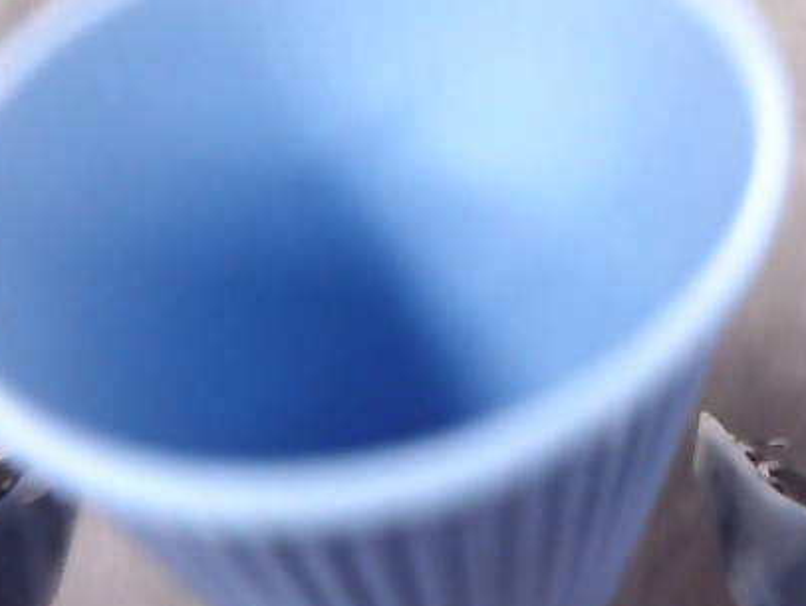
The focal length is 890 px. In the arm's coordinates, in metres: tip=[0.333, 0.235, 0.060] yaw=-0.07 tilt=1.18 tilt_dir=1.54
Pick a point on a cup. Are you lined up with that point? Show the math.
Cup: pixel (364, 346)
Where the gripper would land if lowered straight down: (414, 598)
Offset right in the image ≈ -0.007 m
Offset up in the image ≈ 0.026 m
Image right, in the arm's axes = (cos(yaw), sin(yaw)) = (cos(-0.07), sin(-0.07)) = (0.998, -0.070)
Image up, in the arm's axes = (-sin(yaw), cos(yaw)) = (0.070, 0.998)
Move = offset right × image right + offset up × image up = -0.007 × (0.998, -0.070) + 0.026 × (0.070, 0.998) = (-0.005, 0.026) m
Target = tip + move = (0.333, 0.235) + (-0.005, 0.026) = (0.328, 0.261) m
Distance to move = √((-0.005)² + 0.026²) = 0.026 m
Lined up (within 0.02 m)? 0.026 ≥ 0.02, so no
